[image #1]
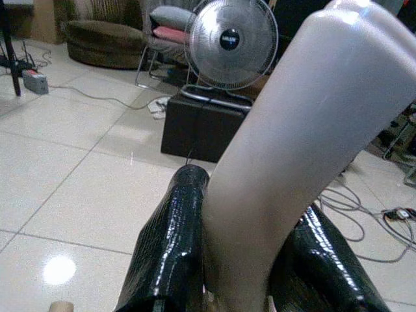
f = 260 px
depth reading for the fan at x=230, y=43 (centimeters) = 115.2
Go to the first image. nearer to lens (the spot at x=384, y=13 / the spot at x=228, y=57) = spot at x=384, y=13
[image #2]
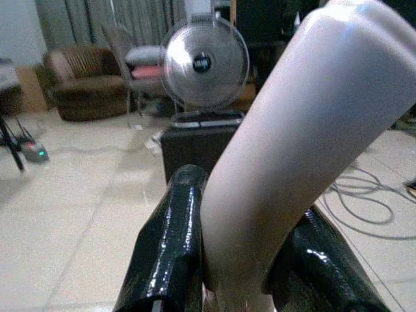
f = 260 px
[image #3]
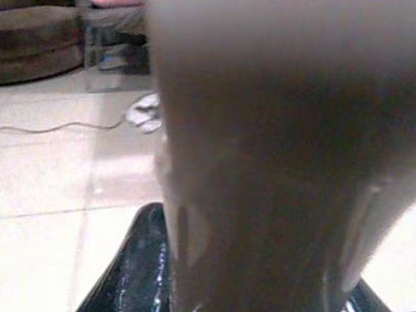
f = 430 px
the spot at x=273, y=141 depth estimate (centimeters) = 5.7
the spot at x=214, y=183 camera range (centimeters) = 6.1
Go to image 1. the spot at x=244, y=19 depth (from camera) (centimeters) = 112.4
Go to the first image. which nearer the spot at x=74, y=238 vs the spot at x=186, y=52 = spot at x=74, y=238
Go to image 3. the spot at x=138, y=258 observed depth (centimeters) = 6.4
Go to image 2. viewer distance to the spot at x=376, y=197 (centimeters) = 112.6
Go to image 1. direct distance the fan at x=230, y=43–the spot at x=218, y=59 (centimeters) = 8.9
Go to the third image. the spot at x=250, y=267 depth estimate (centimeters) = 6.2
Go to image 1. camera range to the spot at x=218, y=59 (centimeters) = 117.4
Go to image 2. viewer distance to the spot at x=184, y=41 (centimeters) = 115.8
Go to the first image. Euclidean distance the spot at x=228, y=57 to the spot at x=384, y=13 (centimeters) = 117.7
